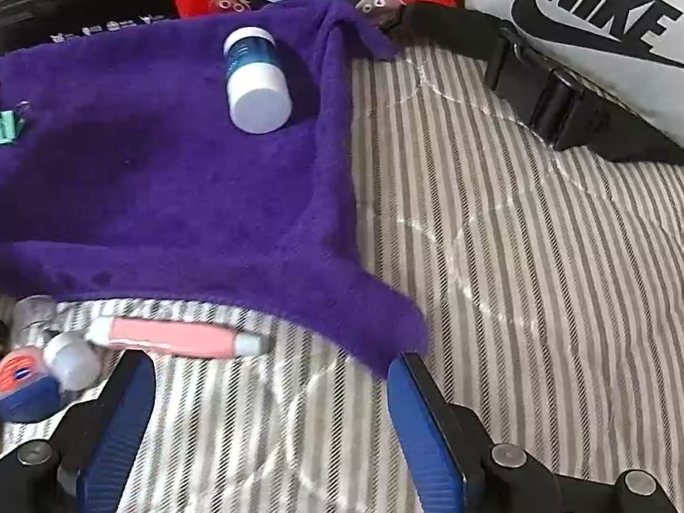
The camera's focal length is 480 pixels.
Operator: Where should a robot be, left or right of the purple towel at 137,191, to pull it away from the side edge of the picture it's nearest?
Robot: Right.
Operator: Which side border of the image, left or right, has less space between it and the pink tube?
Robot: Left.
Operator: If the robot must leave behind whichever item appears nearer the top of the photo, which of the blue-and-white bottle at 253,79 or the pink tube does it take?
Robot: The pink tube.
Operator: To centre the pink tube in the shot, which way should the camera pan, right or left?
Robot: Left.
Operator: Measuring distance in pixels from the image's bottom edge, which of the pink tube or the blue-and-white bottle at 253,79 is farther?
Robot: The blue-and-white bottle.
